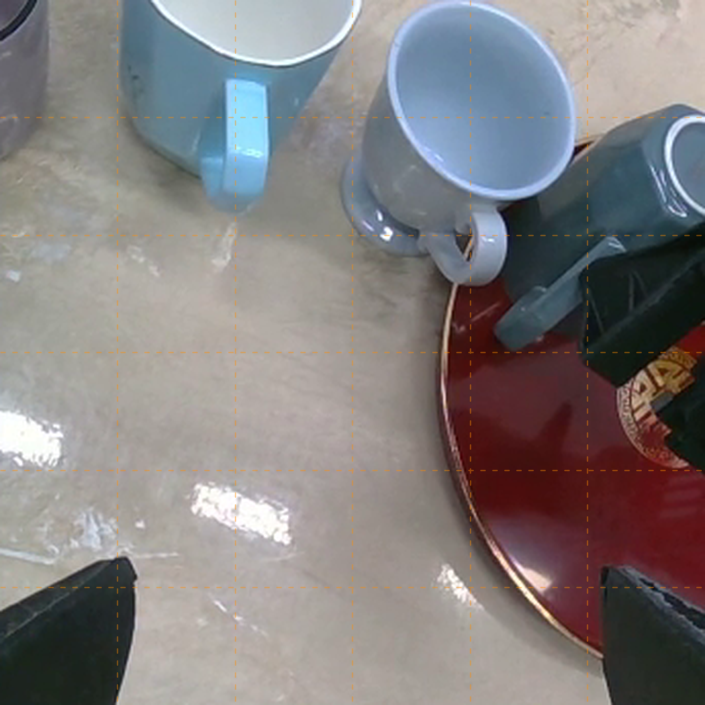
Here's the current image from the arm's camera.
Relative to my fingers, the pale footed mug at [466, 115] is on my right.
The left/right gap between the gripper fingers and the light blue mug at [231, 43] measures 5.2cm to the left.
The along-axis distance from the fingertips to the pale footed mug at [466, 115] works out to 26.9cm.
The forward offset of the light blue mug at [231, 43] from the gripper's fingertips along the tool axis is 21.1cm.
